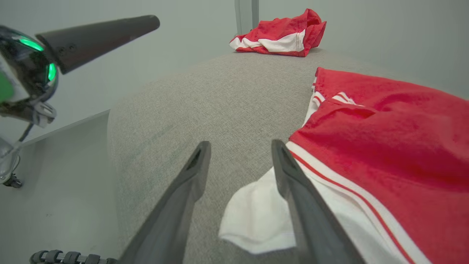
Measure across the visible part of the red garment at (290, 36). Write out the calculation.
Actual size ~ 20.2 cm
Opposite edges: (237, 51), (324, 27)
Size in the image = sqrt((324 - 237)**2 + (51 - 27)**2) = 90 px
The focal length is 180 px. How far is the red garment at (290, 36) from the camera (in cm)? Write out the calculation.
Depth = focal length * actual size / size in the image = 180 * 20.2 / 90 = 40.4 cm
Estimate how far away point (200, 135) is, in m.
0.235
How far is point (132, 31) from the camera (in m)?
0.138
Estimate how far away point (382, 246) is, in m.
0.111
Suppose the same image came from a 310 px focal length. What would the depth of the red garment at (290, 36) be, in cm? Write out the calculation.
Depth = focal length * actual size / size in the image = 310 * 20.2 / 90 = 69.6 cm
